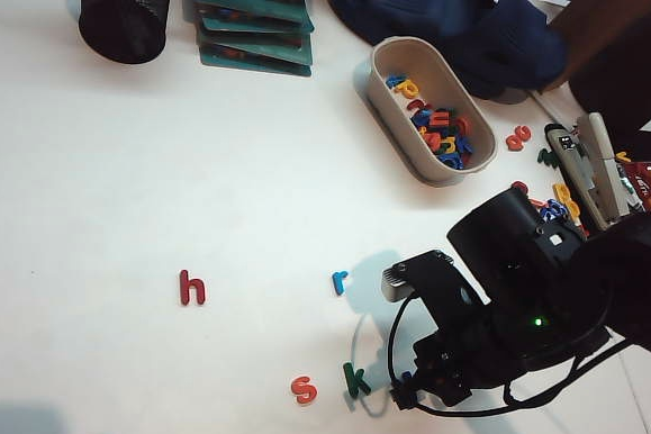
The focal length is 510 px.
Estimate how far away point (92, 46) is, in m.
0.510
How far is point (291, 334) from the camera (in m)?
0.480
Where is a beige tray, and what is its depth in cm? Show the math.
Location: (410, 56)
Edge pixels: (382, 41), (469, 172)
Size in pixels = √((469 − 382)² + (172 − 41)²) = 157 px
True size ≈ 18.6 cm
Distance = focal length × true size ÷ size in pixels = 510 × 18.6 ÷ 157 = 60.4 cm
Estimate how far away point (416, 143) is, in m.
0.582
